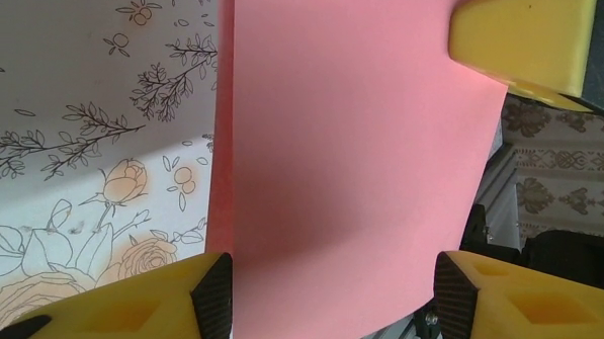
(1) To line the hand up with the pink paper seen at (362, 130), how far left or right, and how far up or down?
A) right 0 inches, up 1 inch B) right 0 inches, down 1 inch
Solution: A
(2) Please report the distance between the lens and the pink paper seen at (362, 130).
A) 4 inches B) 7 inches
Solution: A
